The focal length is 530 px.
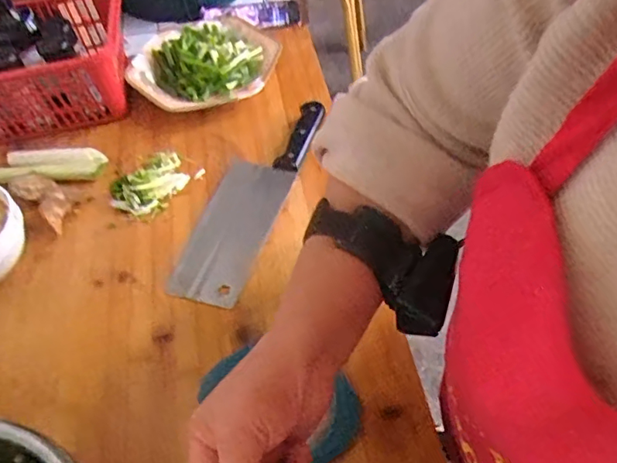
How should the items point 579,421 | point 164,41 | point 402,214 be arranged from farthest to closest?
point 164,41 → point 402,214 → point 579,421

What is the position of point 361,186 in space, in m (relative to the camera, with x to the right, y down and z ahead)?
(0.035, -0.029, 0.351)

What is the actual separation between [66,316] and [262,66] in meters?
0.412

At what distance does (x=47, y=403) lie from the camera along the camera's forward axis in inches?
19.80

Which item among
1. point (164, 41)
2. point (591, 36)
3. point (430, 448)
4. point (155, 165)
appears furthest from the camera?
point (164, 41)

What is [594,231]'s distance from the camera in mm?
211

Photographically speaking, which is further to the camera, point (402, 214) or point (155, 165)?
point (155, 165)

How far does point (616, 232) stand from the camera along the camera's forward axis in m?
0.205

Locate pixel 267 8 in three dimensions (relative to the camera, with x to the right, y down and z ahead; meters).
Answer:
(-0.069, -0.379, 0.914)

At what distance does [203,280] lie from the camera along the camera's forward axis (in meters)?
0.553

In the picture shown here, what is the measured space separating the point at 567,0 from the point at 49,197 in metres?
0.569

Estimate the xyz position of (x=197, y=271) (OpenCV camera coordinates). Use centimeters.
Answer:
(-11.4, 4.1, 56.1)

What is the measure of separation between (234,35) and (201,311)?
0.458 m

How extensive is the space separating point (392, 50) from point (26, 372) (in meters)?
0.443

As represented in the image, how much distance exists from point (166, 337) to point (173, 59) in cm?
41.3

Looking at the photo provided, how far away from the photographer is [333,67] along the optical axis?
207.7cm

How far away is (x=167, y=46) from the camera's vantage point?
774 millimetres

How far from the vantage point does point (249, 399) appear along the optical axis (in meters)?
0.289

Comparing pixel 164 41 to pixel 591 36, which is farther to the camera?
pixel 164 41

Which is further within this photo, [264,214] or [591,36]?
[264,214]

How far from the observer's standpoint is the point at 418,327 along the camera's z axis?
1.110ft

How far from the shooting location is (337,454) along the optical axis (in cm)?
43.7

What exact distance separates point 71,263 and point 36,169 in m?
0.159
